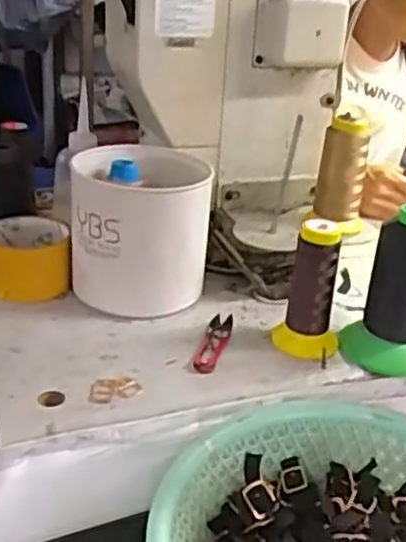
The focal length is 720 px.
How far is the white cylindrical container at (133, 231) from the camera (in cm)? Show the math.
Edges: (141, 144), (142, 319)
True size ≈ 17.2 cm
Size in pixels = sqrt((142 - 141)^2 + (319 - 144)^2) = 175 px
Distance from the camera = focal length * true size / size in pixels = 720 * 17.2 / 175 = 70.8 cm
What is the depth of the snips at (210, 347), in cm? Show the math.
Edges: (229, 314), (202, 374)
True size ≈ 5.7 cm
Size in pixels = sqrt((229 - 202)^2 + (374 - 314)^2) = 66 px
Distance from the camera = focal length * true size / size in pixels = 720 * 5.7 / 66 = 62.2 cm
